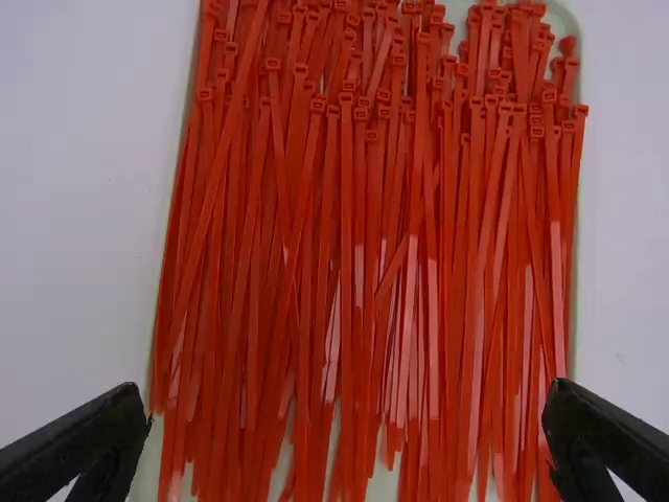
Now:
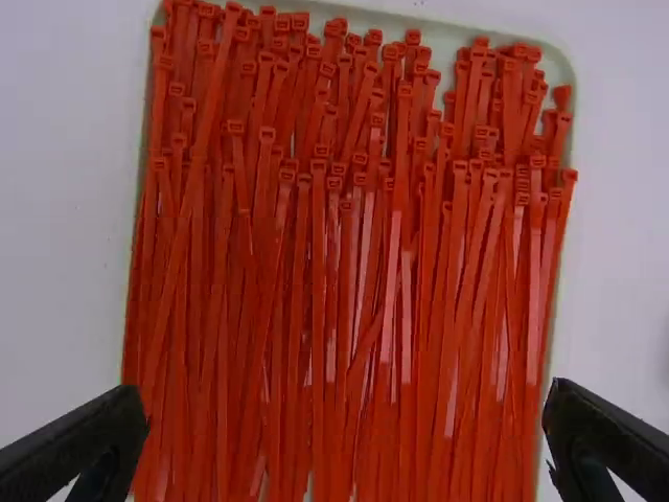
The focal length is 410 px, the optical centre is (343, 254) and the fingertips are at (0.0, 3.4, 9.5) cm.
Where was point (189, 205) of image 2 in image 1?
[228, 135]
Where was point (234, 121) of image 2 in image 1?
[271, 58]
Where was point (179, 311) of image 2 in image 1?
[215, 236]
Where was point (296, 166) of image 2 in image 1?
[325, 99]
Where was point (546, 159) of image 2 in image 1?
[557, 95]
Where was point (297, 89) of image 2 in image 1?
[326, 37]
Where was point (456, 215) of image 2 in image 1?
[474, 147]
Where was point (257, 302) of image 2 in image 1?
[288, 227]
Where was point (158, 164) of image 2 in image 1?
[203, 94]
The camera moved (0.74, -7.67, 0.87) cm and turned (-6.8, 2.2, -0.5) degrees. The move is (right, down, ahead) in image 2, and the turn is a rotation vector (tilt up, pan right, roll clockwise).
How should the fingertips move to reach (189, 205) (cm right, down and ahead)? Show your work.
Match in image 1: (228, 135)
Lens distortion: small
With the camera's turn undone = (228, 135) rotated by (6.8, -2.2, 0.5) degrees = (207, 77)
Parallax in y = 77 − 205 = -128 px
Pixels from centre = 77 − 254 = -177 px
Depth = (focal length × move down − pixels from centre × move ahead) ÷ parallax = (410 × (-7.67) − (-177) × 0.87) ÷ (-128) = (-3144.7 − (-153.99)) ÷ (-128) = -2990.71 ÷ (-128) = 23.4 cm
Right of the camera = (x − centre x) × depth ÷ focal length = (189 − 343) × 23.4 ÷ 410 = -8.8 cm
Down from the camera = (y − centre y) × depth ÷ focal length = (205 − 254) × 23.4 ÷ 410 = -2.8 cm
From the fingertips = (right, down, depth) − fingertips = (-8.8, -2.8, 23.4) − (0.0, 3.4, 9.5) = (-8.8, -6.2, 13.9) cm
If I closed now, would that point be between the fingertips? no
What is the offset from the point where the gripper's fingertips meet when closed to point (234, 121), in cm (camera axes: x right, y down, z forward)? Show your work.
Match in image 1: (271, 58)
Lens distortion: small
With the camera's turn undone = (271, 58) rotated by (6.8, -2.2, 0.5) degrees = (251, -8)
Parallax in y = -8 − 121 = -129 px
Pixels from centre = -8 − 254 = -262 px
Depth = (focal length × move down − pixels from centre × move ahead) ÷ parallax = (410 × (-7.67) − (-262) × 0.87) ÷ (-129) = (-3144.7 − (-227.94)) ÷ (-129) = -2916.76 ÷ (-129) = 22.6 cm
Right of the camera = (x − centre x) × depth ÷ focal length = (234 − 343) × 22.6 ÷ 410 = -6.0 cm
Down from the camera = (y − centre y) × depth ÷ focal length = (121 − 254) × 22.6 ÷ 410 = -7.3 cm
From the fingertips = (right, down, depth) − fingertips = (-6.0, -7.3, 22.6) − (0.0, 3.4, 9.5) = (-6.0, -10.7, 13.1) cm
If I closed now, would that point be between the fingertips? no
